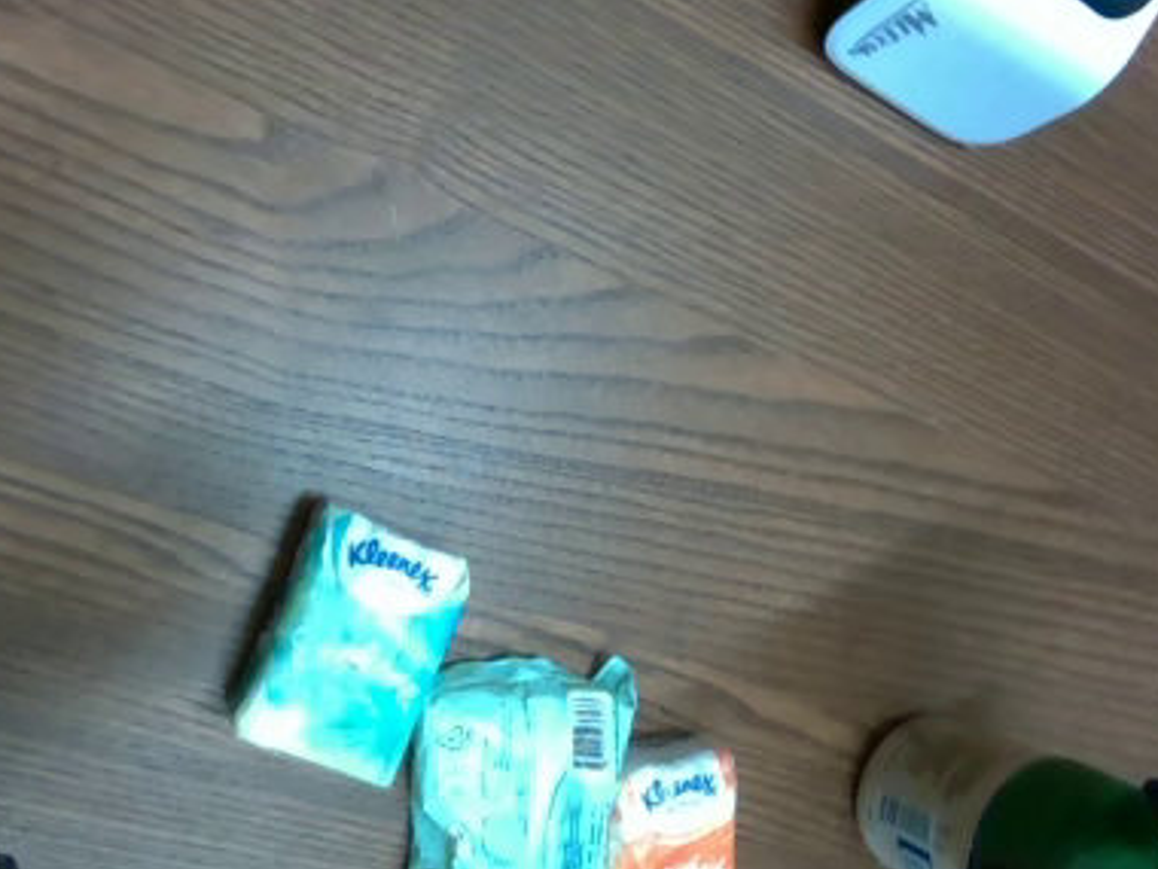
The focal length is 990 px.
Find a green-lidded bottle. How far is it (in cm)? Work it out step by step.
Location: (967, 797)
Edges: (857, 805), (1152, 814)
Size in pixels = sqrt((1152 - 857)^2 + (814 - 805)^2) = 295 px
Actual size: about 10.1 cm
Distance = focal length * actual size / size in pixels = 990 * 10.1 / 295 = 33.9 cm
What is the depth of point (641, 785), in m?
0.335
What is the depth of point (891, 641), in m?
0.400
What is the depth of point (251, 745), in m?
0.318
